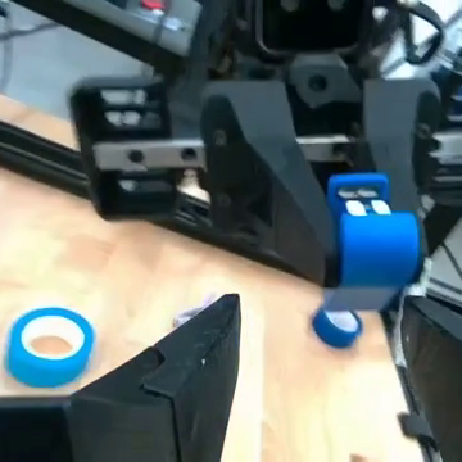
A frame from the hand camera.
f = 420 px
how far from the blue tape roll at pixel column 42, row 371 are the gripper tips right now 0.289 meters.
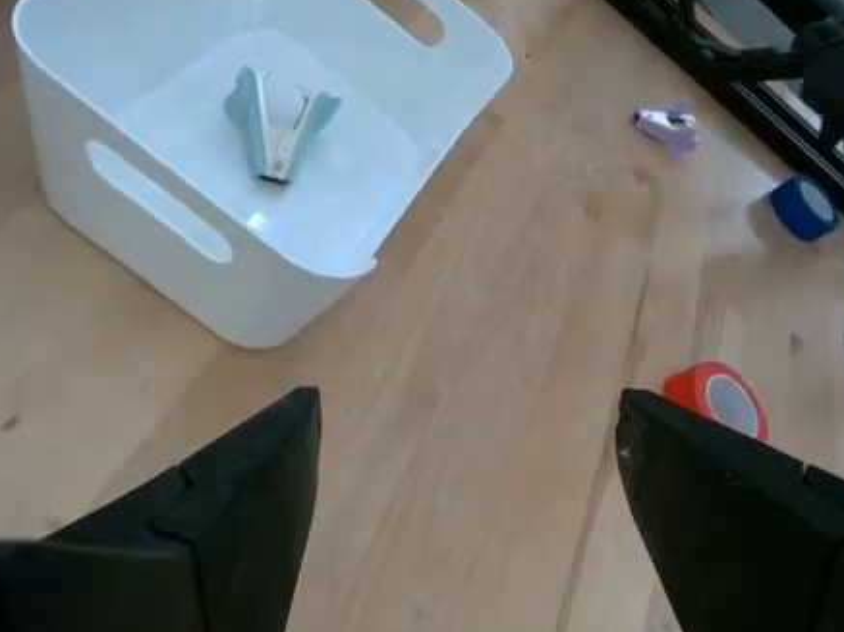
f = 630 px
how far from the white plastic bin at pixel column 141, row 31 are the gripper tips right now 0.231 meters.
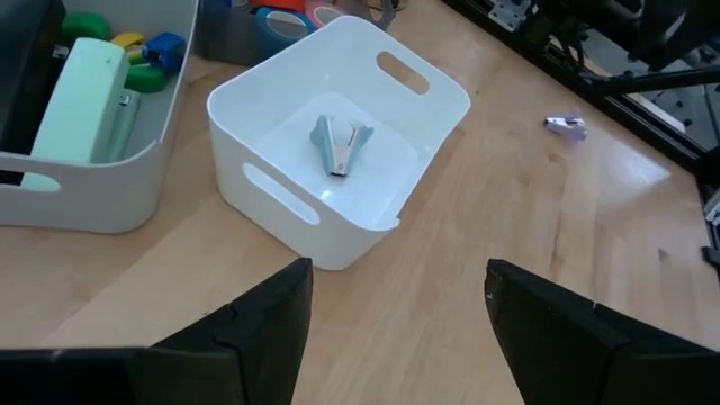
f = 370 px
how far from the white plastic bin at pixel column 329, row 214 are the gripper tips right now 0.105 meters.
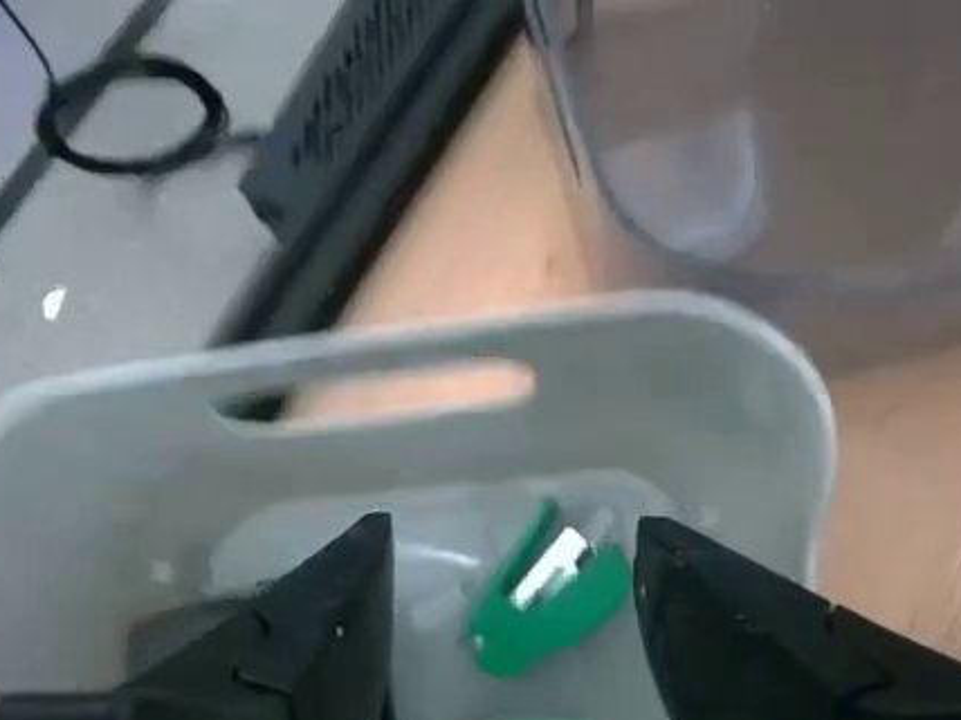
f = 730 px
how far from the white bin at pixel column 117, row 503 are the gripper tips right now 0.085 meters.
